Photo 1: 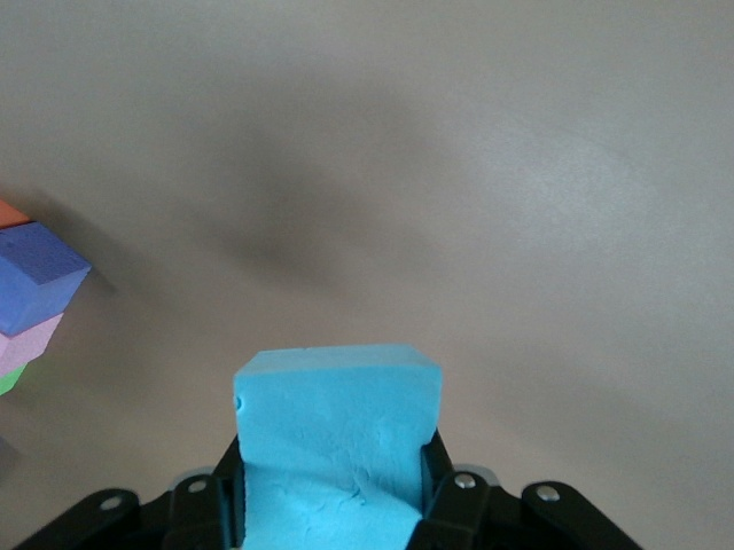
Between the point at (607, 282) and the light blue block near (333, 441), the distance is 29.1 centimetres.
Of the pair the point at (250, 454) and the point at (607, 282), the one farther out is the point at (607, 282).
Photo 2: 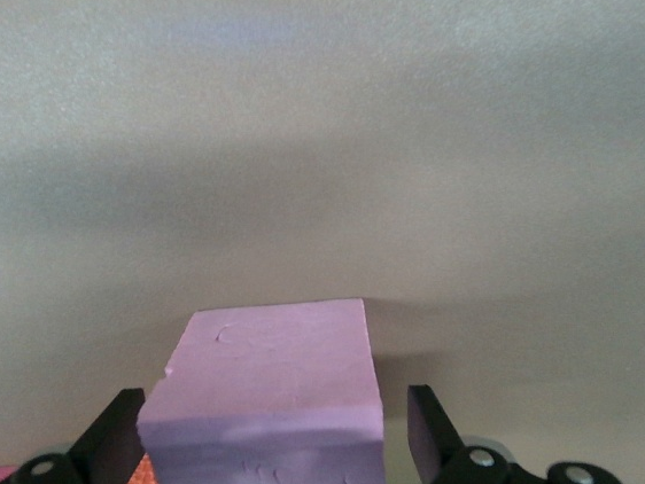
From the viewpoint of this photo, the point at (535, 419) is 18.1 centimetres away.
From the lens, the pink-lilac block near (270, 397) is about 11.9 centimetres away.
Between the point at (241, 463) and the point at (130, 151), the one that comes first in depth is the point at (241, 463).
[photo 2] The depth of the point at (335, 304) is 16.3 centimetres.
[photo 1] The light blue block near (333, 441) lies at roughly 12.8 centimetres from the camera.
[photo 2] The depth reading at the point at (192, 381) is 12.8 centimetres.
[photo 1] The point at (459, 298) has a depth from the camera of 36.1 centimetres.
